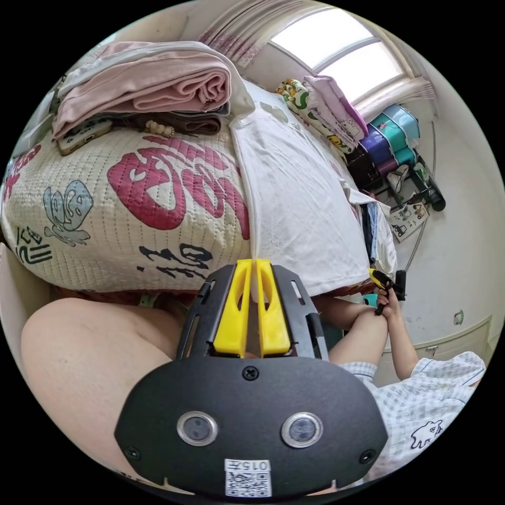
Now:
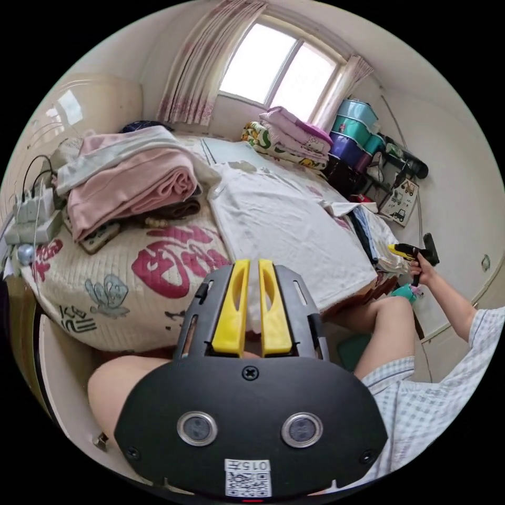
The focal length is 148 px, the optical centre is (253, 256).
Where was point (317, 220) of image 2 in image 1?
[336, 196]
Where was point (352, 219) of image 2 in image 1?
[363, 211]
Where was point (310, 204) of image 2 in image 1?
[332, 179]
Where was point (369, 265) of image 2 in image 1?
[367, 263]
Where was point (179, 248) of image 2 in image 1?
[182, 163]
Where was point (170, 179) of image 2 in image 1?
[200, 77]
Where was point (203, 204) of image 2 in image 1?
[223, 130]
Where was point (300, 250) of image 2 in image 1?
[318, 218]
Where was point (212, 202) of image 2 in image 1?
[234, 131]
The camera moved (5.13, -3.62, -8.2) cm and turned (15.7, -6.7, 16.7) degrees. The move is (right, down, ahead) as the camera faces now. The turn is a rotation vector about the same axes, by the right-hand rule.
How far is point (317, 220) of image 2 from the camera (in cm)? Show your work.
Same point in image 1: (336, 196)
Lens distortion: too large to triangulate
Depth by eye ≈ 65.1 cm
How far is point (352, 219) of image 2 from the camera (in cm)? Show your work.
Same point in image 1: (363, 211)
Lens distortion: too large to triangulate
Depth by eye ≈ 87.0 cm
